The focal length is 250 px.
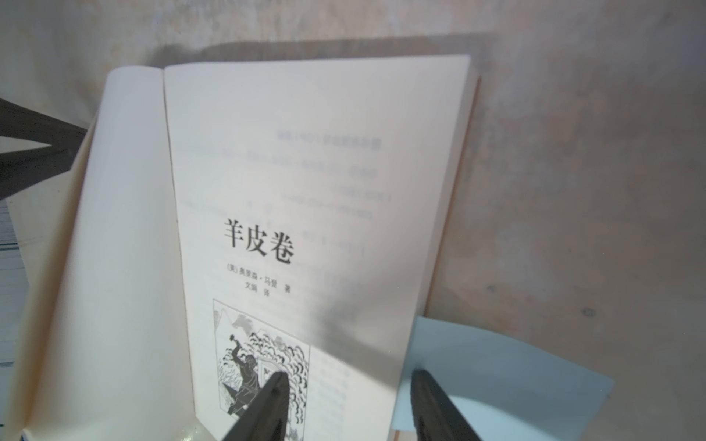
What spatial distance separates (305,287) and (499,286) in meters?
0.072

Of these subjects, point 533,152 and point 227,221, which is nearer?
point 533,152

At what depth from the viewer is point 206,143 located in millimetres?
112

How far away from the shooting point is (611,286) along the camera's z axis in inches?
2.74

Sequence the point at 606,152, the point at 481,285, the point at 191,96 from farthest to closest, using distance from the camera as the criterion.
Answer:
the point at 191,96, the point at 481,285, the point at 606,152

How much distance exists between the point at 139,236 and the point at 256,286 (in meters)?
0.074

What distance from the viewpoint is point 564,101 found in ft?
0.219

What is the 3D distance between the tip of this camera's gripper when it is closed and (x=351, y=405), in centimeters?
2.4

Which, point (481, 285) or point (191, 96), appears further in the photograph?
point (191, 96)

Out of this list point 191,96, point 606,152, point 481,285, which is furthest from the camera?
point 191,96

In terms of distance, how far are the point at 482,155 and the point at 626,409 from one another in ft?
0.272

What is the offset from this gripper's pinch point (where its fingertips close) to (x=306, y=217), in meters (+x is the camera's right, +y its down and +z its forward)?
(-0.022, -0.056, 0.001)

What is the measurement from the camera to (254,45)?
10.9 cm

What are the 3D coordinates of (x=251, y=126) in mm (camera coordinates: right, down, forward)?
(-39, -38, 98)

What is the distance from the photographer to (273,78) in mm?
89

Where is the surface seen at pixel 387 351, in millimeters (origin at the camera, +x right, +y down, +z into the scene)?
(14, 42, 93)

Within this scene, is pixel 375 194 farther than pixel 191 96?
No

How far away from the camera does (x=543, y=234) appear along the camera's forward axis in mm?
74

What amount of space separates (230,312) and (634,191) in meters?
0.162

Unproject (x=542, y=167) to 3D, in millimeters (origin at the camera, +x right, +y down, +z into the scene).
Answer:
(56, -17, 71)

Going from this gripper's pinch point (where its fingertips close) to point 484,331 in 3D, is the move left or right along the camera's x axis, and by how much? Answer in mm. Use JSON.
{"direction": "right", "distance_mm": 43}

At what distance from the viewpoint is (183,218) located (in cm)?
13.2

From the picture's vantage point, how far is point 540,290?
0.078m

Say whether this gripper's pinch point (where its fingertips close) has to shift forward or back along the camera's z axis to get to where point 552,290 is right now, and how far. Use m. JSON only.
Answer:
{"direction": "back", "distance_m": 0.018}

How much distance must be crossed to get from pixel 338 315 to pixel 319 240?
30mm

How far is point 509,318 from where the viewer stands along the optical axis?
83 millimetres

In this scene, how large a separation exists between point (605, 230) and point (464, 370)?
60 mm
